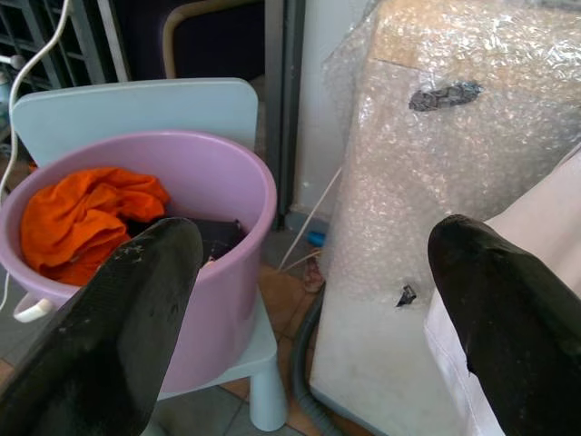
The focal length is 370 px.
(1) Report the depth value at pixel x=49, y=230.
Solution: It's about 43.1 cm away.
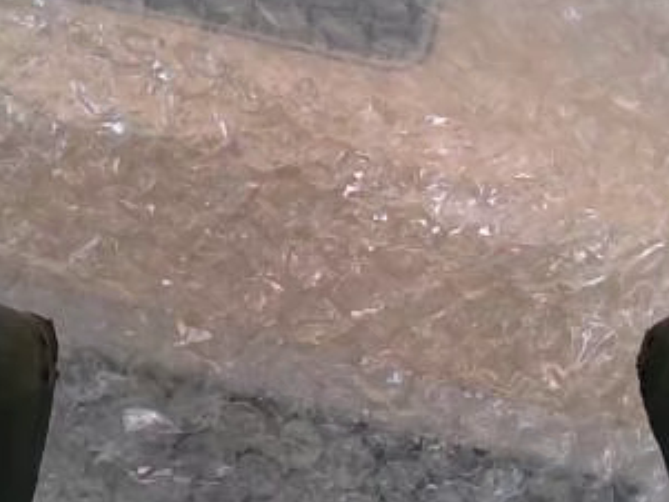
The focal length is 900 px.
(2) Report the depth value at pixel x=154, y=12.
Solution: It's about 15.1 cm away.
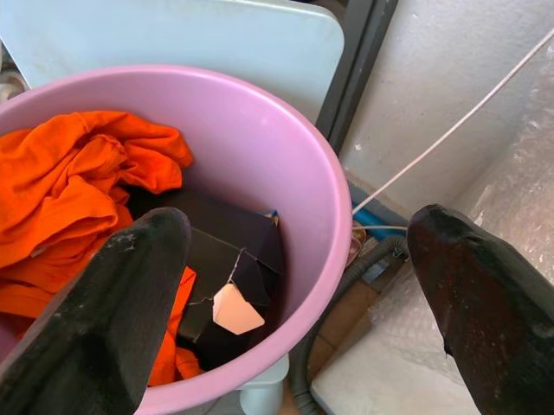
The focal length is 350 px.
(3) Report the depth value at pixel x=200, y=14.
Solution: It's about 35.7 cm away.
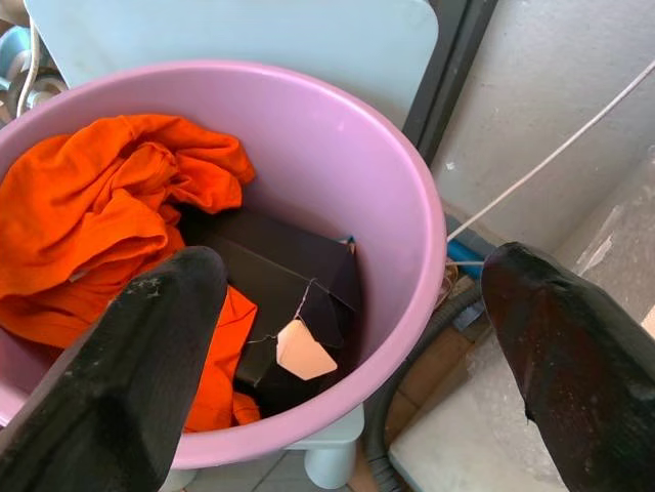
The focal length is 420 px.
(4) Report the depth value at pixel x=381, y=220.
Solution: It's about 36.3 cm away.
